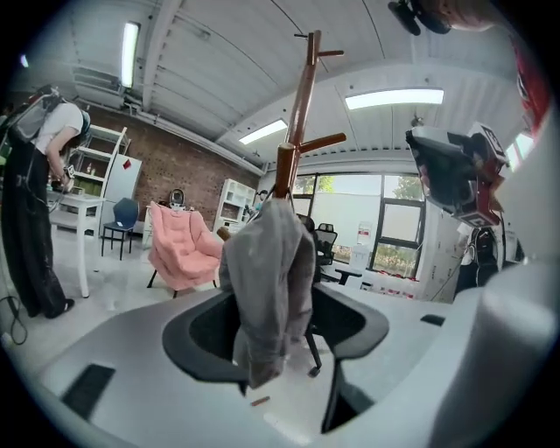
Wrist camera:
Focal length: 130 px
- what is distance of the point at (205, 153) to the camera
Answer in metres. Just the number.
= 2.93
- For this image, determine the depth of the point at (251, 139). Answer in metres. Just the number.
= 2.35
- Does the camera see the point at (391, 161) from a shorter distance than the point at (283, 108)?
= No
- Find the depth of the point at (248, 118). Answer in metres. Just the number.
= 2.01
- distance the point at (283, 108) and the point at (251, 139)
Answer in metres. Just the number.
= 0.88
